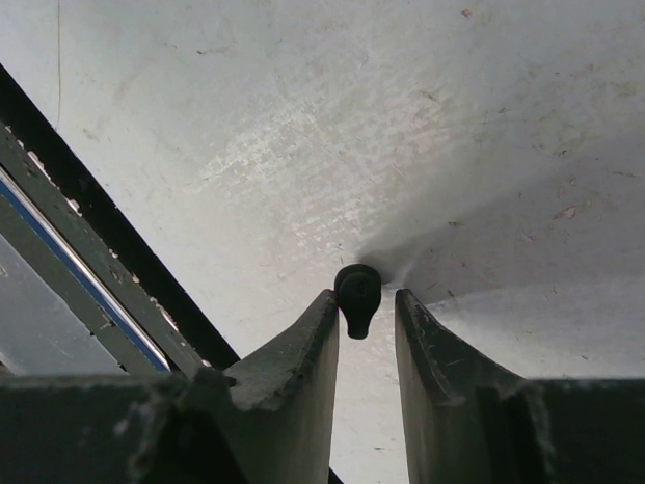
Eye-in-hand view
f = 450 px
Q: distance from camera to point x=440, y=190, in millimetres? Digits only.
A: 117
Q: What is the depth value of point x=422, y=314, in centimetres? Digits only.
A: 11.3
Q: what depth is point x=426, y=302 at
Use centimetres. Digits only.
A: 14.4
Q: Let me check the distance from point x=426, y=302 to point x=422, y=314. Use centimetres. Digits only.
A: 3.2
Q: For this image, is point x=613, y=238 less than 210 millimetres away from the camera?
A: Yes.
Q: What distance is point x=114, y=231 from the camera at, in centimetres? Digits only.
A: 24.9
